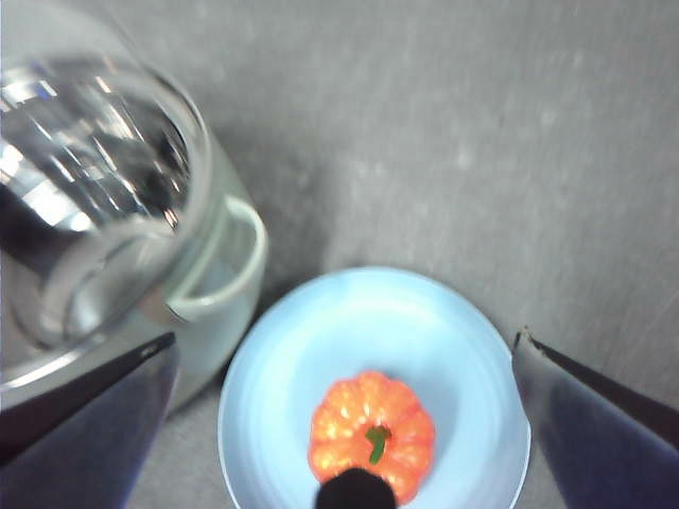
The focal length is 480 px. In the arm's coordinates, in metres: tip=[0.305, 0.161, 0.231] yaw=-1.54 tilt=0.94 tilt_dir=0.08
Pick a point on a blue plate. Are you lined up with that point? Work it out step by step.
Blue plate: pixel (393, 322)
Spot straight below the gripper: (365, 452)
Offset right in the picture ≈ 0.020 m
Offset up in the picture ≈ 0.097 m
Picture right, in the arm's axes = (cos(yaw), sin(yaw)) = (cos(-1.54), sin(-1.54)) = (0.031, -1.000)
Picture up, in the arm's axes = (-sin(yaw), cos(yaw)) = (1.000, 0.031)
Move = offset right * picture right + offset up * picture up = 0.020 * (0.031, -1.000) + 0.097 * (1.000, 0.031) = (0.098, -0.017) m
Goal = tip + move = (0.305, 0.161) + (0.098, -0.017) = (0.403, 0.144) m
Length of the move = sqrt(0.098^2 + (-0.017)^2) = 0.099 m
Lined up (within 0.02 m)? 0.099 >= 0.02, so no
